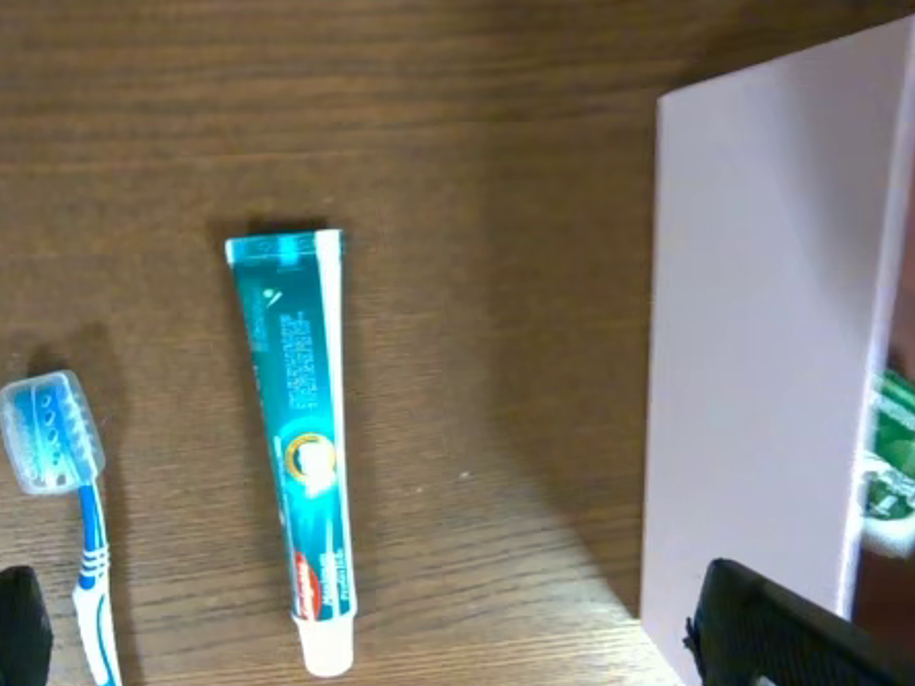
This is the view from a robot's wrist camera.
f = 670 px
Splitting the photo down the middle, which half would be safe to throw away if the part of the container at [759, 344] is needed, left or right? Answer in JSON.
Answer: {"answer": "left"}
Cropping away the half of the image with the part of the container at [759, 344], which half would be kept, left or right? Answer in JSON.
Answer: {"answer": "left"}
